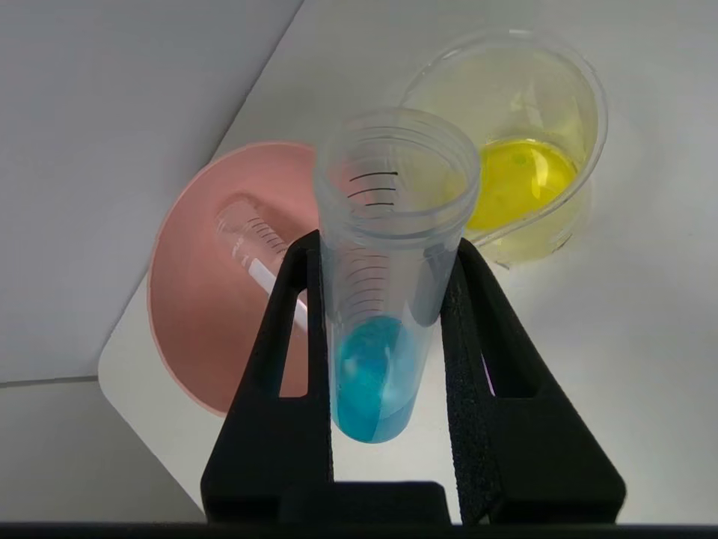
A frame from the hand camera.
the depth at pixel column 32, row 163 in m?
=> 0.263 m.
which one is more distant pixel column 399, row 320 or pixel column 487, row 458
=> Pixel column 399, row 320.
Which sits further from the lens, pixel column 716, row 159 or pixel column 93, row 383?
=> Pixel column 93, row 383.
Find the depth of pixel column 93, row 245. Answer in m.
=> 0.326 m.
